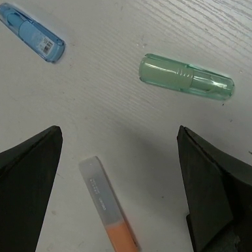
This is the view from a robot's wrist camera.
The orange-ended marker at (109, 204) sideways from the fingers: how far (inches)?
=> left: 0.6 in
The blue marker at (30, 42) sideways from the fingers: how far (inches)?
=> left: 3.9 in
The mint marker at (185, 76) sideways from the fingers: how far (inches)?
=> right: 2.2 in
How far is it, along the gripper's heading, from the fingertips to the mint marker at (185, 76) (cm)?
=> 8.1 cm
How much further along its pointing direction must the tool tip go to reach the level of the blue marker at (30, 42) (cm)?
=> 13.4 cm
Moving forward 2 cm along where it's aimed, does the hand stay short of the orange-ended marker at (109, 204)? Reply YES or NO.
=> NO
